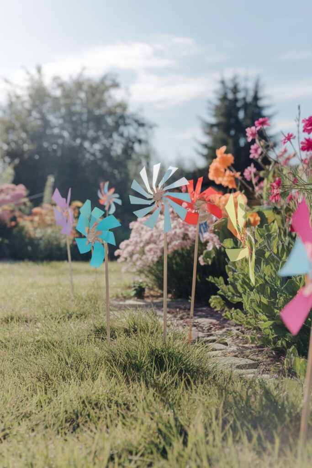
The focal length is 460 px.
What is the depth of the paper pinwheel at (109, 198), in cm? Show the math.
Edge pixels: (100, 184), (115, 209)
Physical span ≈ 35.6 cm
Apparent span = sqrt((115 - 100)^2 + (209 - 184)^2) = 29 px
Depth = focal length * physical span / apparent span = 460 * 35.6 / 29 = 564.7 cm
